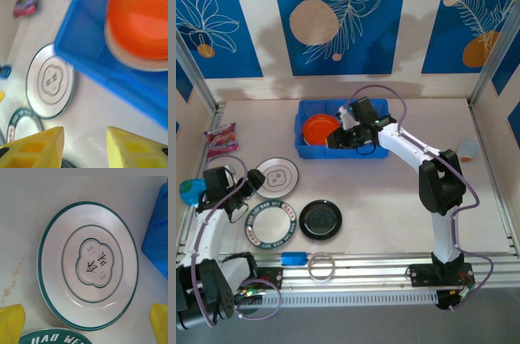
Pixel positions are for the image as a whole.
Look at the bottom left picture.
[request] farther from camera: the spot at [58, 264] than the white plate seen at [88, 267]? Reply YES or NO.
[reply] NO
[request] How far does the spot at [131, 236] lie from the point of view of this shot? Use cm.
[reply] 24.0
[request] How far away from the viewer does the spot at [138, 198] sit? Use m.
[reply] 0.294
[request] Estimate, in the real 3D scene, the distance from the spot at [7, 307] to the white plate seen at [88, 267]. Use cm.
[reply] 12.7
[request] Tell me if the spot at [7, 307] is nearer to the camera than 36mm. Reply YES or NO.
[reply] NO
